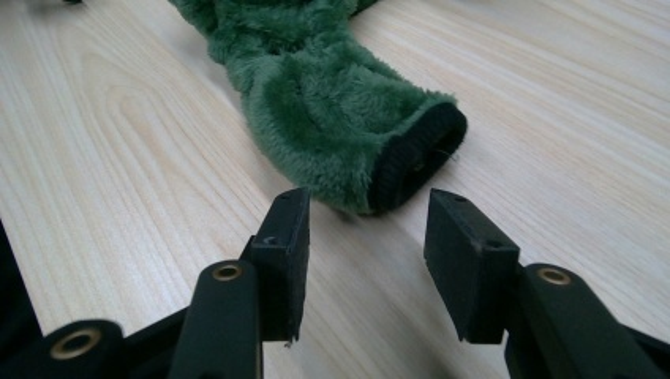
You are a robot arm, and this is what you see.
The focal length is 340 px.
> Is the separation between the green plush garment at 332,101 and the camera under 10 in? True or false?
True.
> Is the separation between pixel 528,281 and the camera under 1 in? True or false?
False.
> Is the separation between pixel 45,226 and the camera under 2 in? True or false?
False.
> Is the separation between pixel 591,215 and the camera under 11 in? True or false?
True.
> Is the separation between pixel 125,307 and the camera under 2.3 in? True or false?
False.
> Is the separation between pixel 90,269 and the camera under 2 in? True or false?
False.
